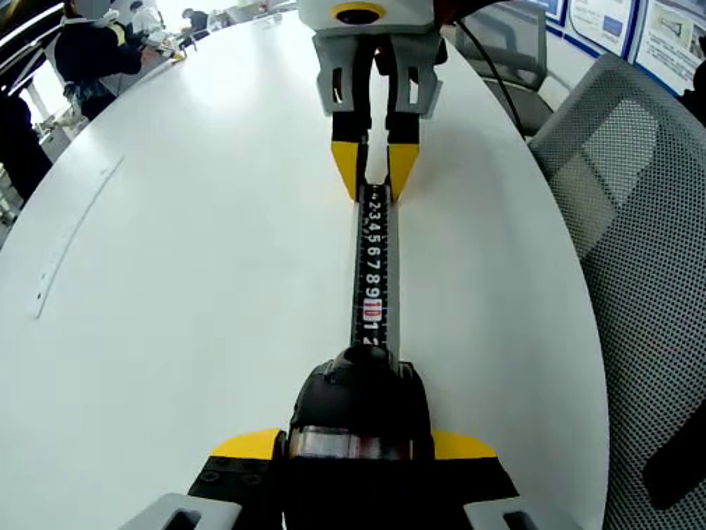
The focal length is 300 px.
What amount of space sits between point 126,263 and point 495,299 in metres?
0.326

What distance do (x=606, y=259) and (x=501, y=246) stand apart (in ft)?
0.355

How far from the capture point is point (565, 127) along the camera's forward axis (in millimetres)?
226

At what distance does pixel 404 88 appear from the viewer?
0.577 ft

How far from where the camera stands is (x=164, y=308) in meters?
0.198

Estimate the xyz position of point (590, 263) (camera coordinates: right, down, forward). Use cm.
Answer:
(21.3, -0.9, 20.5)

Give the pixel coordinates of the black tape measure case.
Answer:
(359, 425)

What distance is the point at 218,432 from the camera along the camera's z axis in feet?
0.480

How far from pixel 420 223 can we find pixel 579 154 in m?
0.194

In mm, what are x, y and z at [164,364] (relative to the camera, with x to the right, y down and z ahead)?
(-137, 67, 173)

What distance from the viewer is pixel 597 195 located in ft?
0.662

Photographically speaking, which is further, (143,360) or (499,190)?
(499,190)

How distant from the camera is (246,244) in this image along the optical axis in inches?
8.79

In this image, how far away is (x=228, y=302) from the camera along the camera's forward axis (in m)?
0.196

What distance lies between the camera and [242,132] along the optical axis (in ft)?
1.076

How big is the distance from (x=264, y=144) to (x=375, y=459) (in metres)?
0.318

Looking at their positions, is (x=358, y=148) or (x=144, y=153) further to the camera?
(x=144, y=153)

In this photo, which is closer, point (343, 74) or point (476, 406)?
point (476, 406)
